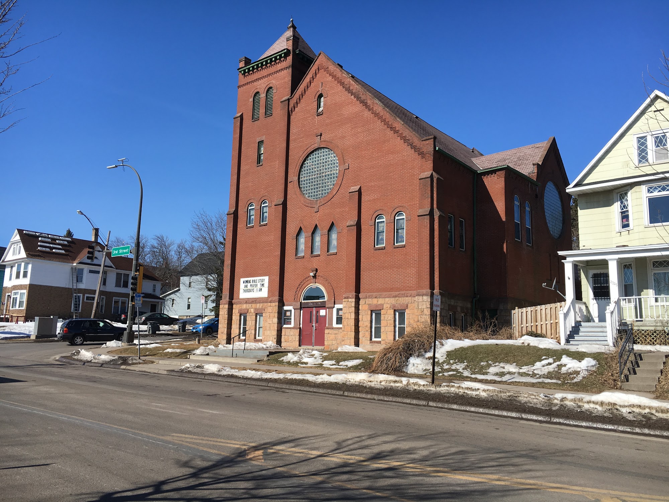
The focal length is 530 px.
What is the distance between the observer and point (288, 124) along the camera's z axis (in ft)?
106

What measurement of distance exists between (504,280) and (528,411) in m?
16.9

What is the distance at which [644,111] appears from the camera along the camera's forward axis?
73.7 ft

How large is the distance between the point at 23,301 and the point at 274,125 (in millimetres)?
37546

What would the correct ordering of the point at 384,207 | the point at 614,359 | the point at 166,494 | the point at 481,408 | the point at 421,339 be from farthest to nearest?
the point at 384,207, the point at 421,339, the point at 614,359, the point at 481,408, the point at 166,494

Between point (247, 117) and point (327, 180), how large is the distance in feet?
28.6

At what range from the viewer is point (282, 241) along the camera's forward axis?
31.0 m

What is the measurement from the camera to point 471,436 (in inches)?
360

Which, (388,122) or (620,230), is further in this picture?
(388,122)

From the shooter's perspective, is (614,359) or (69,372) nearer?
(614,359)

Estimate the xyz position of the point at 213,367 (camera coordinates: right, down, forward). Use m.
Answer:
(-4.66, 4.48, 20.56)

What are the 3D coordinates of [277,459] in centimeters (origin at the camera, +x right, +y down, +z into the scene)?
(-76, 278, 712)

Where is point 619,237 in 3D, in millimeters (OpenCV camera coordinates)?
(12255, -582, 22922)

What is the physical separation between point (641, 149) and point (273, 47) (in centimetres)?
2257

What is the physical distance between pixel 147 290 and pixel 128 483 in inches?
2597

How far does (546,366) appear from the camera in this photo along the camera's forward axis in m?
16.6

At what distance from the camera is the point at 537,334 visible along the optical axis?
74.1 ft

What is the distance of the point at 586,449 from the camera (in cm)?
843

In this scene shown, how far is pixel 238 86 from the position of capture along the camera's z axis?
35.8 m

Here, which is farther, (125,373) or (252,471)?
(125,373)

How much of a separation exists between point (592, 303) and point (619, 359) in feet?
33.0

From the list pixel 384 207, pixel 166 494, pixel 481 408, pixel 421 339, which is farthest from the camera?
pixel 384 207

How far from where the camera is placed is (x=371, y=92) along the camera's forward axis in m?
31.8
